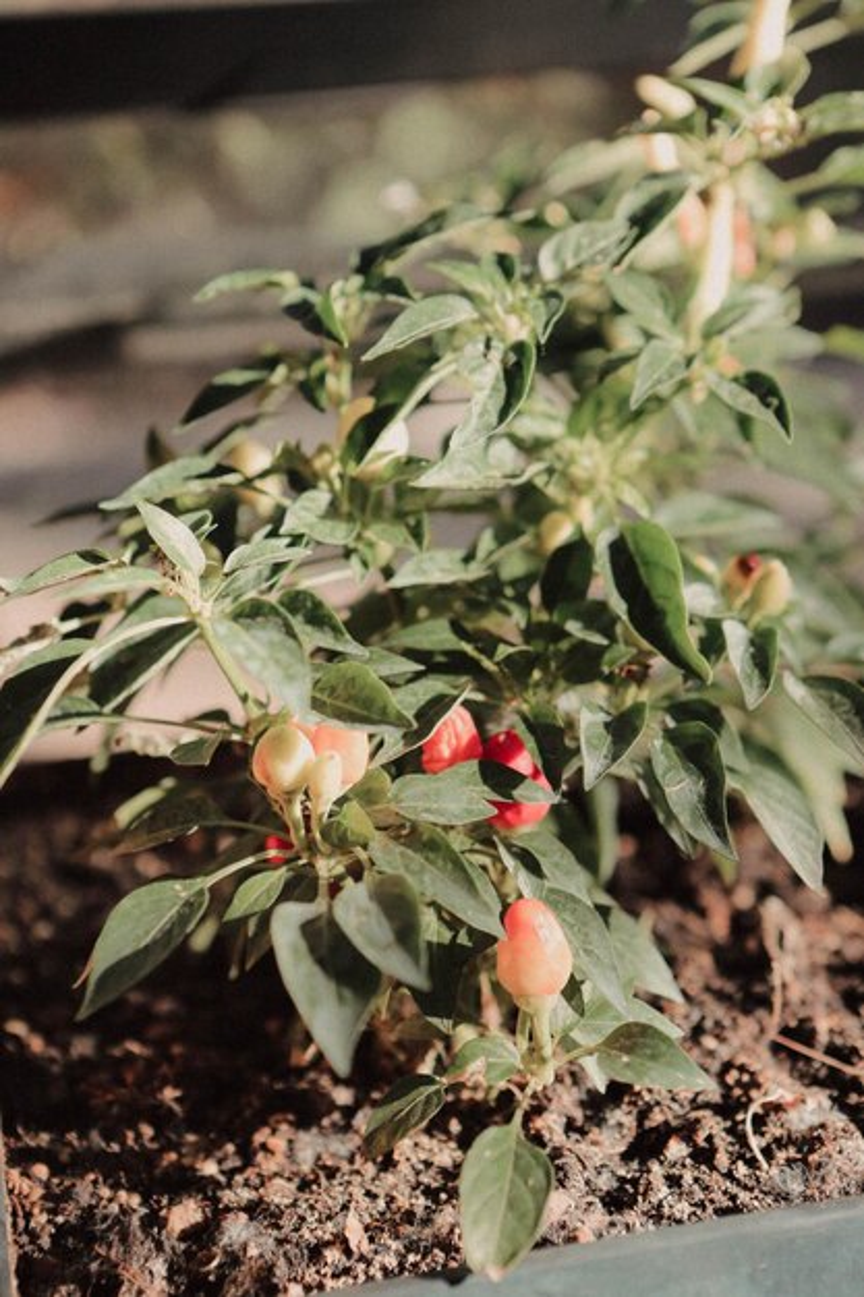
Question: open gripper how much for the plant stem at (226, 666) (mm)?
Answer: 4 mm

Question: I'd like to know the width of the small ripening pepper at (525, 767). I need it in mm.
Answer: 13 mm

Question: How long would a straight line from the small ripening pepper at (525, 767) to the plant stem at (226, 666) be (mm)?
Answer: 77 mm

